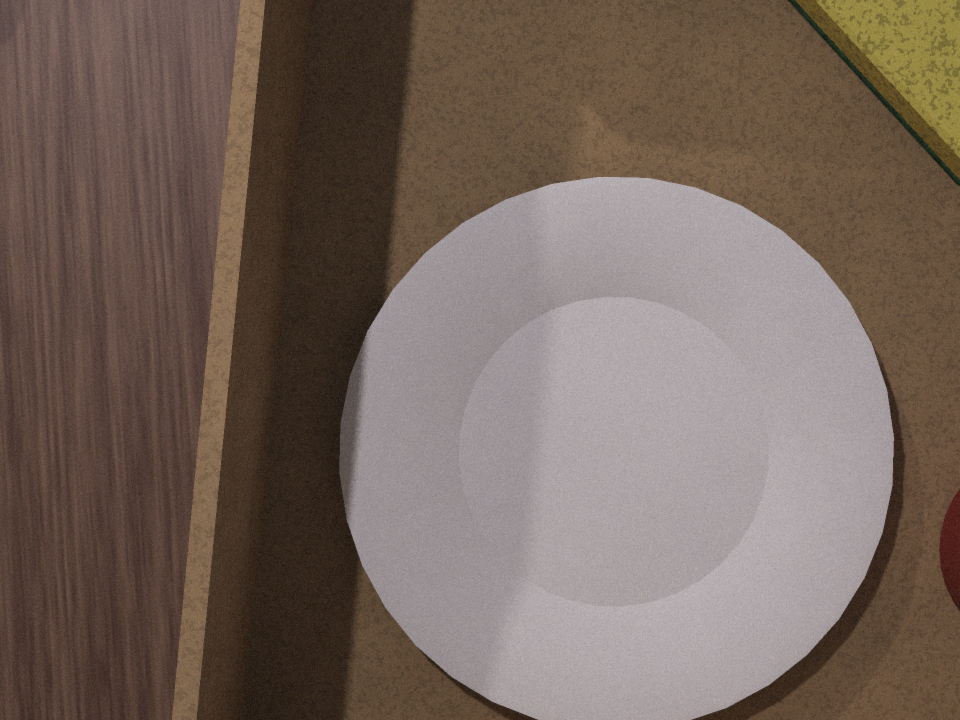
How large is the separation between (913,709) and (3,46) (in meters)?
0.411

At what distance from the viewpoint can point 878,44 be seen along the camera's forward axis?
0.574 meters

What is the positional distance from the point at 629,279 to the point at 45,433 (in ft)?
0.723

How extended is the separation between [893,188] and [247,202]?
0.247 meters

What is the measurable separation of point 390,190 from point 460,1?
0.073m

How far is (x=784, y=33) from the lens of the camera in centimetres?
60.3

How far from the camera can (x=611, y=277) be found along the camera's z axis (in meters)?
0.598

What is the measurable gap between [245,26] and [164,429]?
0.591 feet

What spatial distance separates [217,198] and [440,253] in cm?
8.6

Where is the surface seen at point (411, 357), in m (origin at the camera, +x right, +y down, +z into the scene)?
(-0.024, -0.001, 0.594)

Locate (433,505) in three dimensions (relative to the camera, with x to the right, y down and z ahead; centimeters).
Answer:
(-1.7, 5.2, 59.8)

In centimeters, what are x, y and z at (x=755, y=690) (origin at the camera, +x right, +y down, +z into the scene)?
(9.8, 11.8, 59.4)

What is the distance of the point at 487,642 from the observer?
0.596 metres

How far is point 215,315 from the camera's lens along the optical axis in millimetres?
489

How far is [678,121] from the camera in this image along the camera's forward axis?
1.981ft

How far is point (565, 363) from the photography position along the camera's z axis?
60.2 centimetres

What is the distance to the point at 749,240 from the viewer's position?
59.1 cm

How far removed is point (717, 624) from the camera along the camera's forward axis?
1.962 ft
